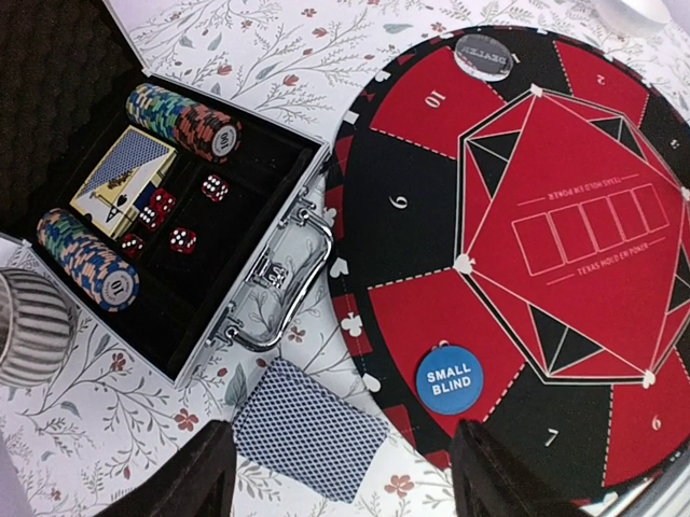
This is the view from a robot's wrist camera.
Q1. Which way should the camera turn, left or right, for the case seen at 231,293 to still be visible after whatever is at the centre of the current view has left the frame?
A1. left

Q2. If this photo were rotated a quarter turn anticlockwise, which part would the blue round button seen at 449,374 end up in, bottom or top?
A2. top

